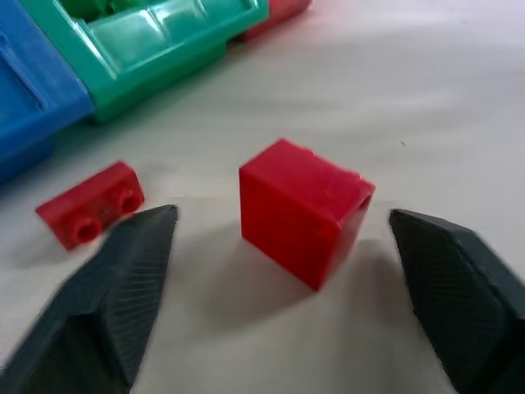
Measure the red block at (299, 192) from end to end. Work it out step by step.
Physical size: about 3.8 cm
Edges: (265, 254), (320, 157)
Size in pixels = sqrt((320 - 265)^2 + (254 - 157)^2) = 112 px
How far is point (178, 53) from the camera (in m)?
0.167
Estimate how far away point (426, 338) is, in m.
0.088
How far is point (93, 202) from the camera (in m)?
0.115
